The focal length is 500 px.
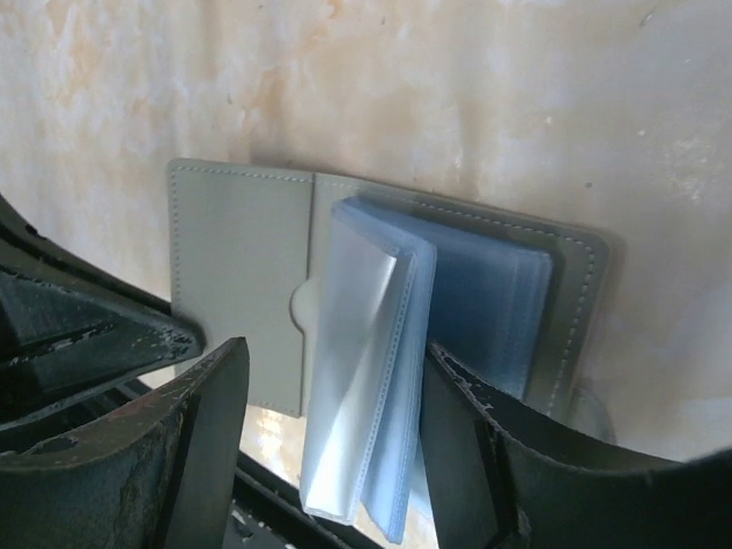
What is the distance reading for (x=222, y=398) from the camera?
0.364 ft

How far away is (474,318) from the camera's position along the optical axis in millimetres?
142

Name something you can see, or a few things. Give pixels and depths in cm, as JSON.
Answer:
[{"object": "raised blue-grey plastic pockets", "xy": [374, 345], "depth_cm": 14.0}]

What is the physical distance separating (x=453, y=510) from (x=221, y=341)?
132 mm

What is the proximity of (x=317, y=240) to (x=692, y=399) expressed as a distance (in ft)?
0.396

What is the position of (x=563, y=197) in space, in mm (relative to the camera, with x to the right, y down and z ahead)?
(51, -20, 131)

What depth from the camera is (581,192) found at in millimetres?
128

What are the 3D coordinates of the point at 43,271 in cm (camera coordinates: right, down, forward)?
(-12.0, -0.1, 17.9)

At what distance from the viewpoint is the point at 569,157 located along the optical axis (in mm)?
128

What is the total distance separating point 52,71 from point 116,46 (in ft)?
0.356

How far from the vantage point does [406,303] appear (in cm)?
13.2

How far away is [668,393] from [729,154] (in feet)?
0.185

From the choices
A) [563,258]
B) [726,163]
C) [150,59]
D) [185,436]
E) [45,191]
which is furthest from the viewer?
[45,191]

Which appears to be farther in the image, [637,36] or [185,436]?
[637,36]

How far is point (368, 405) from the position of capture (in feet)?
0.467

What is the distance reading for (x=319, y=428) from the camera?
0.509ft

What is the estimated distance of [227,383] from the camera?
0.382ft

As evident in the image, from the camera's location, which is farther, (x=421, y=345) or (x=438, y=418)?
(x=421, y=345)
